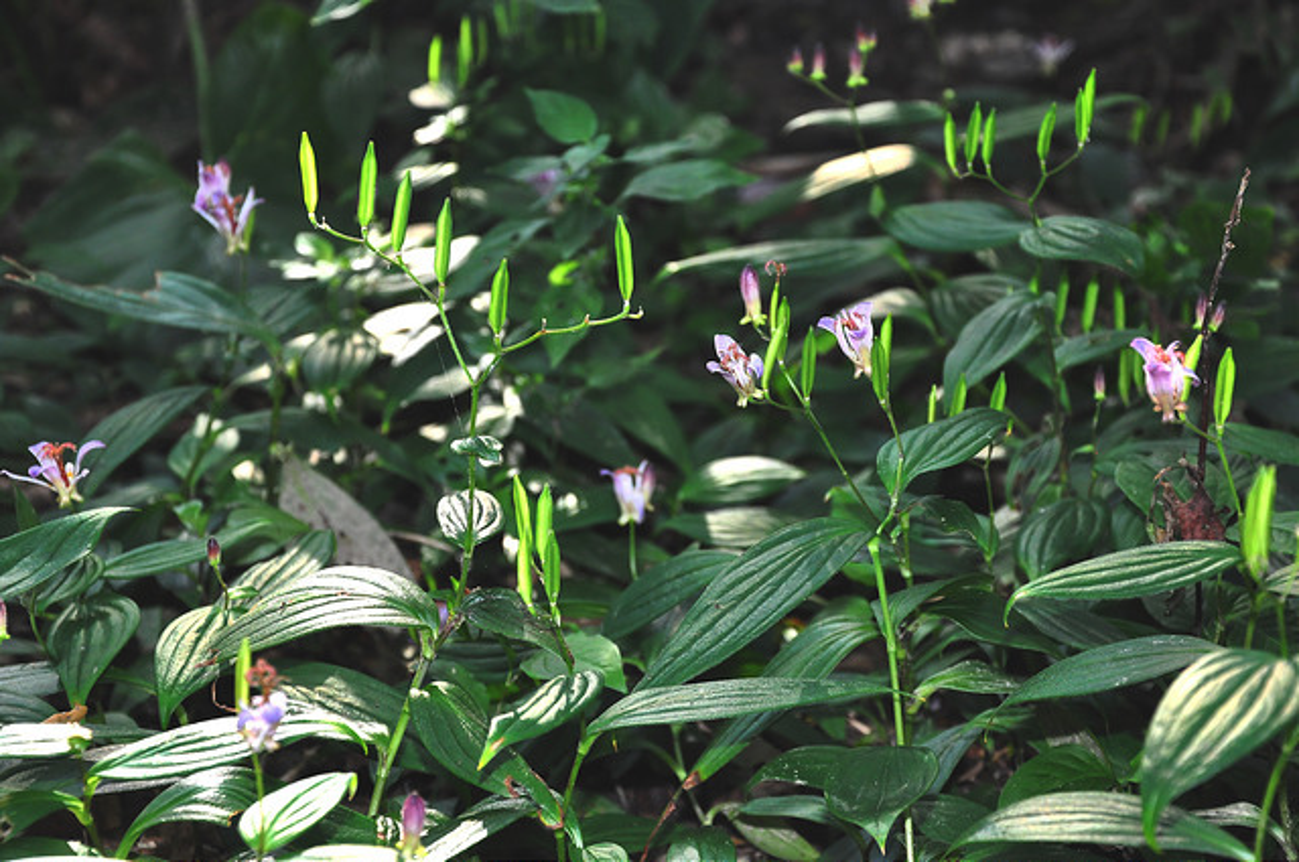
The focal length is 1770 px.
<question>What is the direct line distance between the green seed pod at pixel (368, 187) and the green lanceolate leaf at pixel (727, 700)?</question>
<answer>A straight line from the green seed pod at pixel (368, 187) to the green lanceolate leaf at pixel (727, 700) would be 19.1 cm long.</answer>
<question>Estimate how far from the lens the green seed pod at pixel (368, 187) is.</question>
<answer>In camera coordinates, the green seed pod at pixel (368, 187) has a depth of 54.4 cm.</answer>
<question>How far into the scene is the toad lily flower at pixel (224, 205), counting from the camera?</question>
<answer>The range from the camera to the toad lily flower at pixel (224, 205) is 66.9 cm.</answer>
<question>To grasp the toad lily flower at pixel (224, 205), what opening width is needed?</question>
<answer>In reality, the toad lily flower at pixel (224, 205) is 2.1 cm wide.</answer>
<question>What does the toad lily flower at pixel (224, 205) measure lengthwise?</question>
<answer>The estimated length of the toad lily flower at pixel (224, 205) is 3.7 cm.</answer>
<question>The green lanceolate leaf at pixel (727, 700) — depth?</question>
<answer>From the lens, the green lanceolate leaf at pixel (727, 700) is about 52.1 cm away.</answer>
